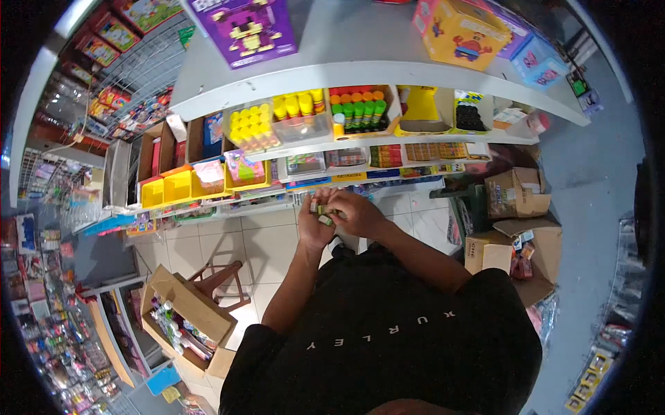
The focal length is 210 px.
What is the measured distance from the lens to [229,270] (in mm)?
1409

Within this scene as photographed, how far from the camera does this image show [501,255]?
59.4 cm

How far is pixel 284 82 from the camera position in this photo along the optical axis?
0.20m

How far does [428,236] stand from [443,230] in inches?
5.75

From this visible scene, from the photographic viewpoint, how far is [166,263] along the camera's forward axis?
4.849ft

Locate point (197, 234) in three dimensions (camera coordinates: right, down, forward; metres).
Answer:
(-1.011, 0.183, 1.453)

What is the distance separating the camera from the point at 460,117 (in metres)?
0.42

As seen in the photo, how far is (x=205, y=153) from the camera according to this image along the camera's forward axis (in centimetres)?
77.4

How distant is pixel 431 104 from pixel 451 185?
994mm

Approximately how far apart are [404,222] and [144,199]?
154.4cm

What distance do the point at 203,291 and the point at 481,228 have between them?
1.55 meters

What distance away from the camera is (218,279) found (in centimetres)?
117.5

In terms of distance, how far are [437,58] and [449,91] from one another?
0.825ft

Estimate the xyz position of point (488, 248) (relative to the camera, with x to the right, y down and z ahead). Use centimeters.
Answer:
(64.0, 14.5, 65.0)

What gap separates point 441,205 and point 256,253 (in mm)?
1386

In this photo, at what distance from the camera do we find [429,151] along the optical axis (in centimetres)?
70.3

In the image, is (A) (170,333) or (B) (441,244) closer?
(A) (170,333)

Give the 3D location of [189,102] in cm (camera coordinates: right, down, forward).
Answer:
(-16.8, -13.4, 19.8)

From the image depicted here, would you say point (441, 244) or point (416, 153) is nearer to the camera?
point (416, 153)

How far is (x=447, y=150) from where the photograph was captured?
2.303 ft
